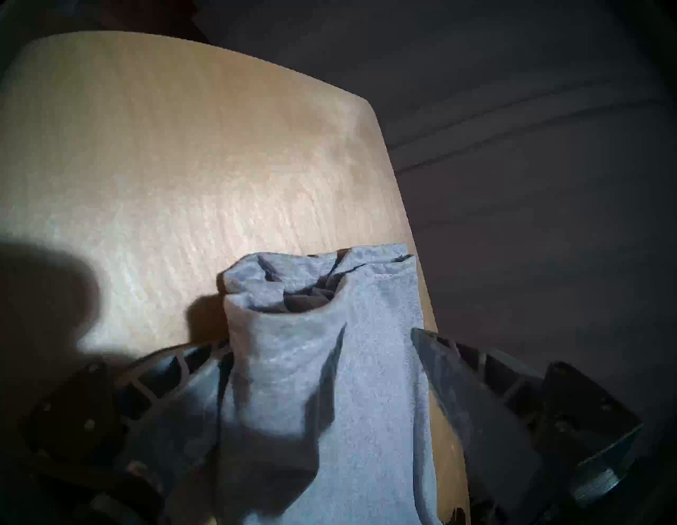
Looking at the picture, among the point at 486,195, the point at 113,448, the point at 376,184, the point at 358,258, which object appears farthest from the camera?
the point at 486,195

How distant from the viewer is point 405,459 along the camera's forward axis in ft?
0.668

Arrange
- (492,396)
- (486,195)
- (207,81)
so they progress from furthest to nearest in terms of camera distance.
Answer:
(486,195) > (207,81) > (492,396)

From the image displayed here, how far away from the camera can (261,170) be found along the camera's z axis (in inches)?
5.42

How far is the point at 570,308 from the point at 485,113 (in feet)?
2.036

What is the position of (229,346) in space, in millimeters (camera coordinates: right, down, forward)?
(-39, 32, 92)

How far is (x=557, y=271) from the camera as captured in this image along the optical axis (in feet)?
2.175

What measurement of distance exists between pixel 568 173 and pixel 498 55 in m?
0.357

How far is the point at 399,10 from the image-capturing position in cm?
60.1

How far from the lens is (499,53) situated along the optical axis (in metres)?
0.540

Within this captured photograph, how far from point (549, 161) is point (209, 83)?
0.800m

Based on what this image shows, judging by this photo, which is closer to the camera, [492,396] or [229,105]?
[492,396]

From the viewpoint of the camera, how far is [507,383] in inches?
2.77

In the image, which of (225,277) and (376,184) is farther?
(376,184)

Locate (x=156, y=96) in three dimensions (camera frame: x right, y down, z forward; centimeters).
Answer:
(-7.5, -7.0, 9.3)

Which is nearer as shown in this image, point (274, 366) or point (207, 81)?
point (274, 366)

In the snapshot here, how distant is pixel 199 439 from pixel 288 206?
0.389 feet

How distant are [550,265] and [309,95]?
818mm

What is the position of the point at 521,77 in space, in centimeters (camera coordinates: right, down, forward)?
(48.0, -46.7, 53.8)

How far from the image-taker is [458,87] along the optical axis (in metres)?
0.625

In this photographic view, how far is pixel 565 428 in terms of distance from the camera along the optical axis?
0.042 metres

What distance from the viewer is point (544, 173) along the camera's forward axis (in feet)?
1.972

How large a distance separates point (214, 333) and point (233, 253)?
3.6 centimetres
